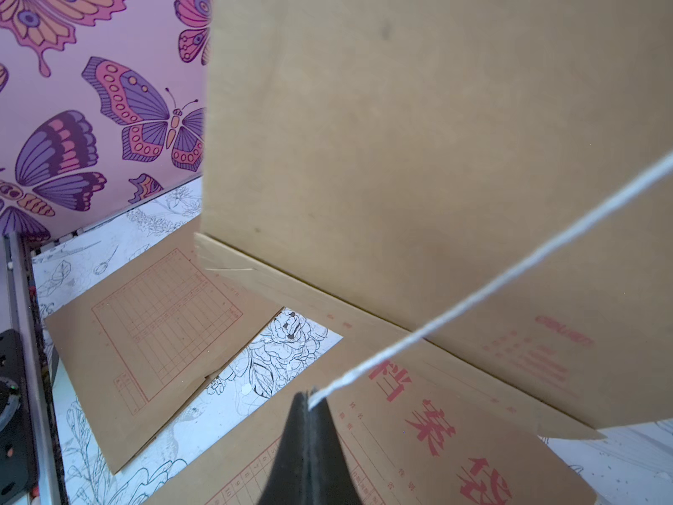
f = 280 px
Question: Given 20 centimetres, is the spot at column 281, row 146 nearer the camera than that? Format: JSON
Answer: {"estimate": true}

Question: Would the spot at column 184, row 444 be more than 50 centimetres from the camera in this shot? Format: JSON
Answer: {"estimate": false}

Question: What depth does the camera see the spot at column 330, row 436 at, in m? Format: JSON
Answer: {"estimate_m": 0.074}

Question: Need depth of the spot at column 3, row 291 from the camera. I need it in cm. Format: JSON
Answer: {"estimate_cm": 37.6}

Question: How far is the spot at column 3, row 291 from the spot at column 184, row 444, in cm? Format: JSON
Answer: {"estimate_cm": 37.7}

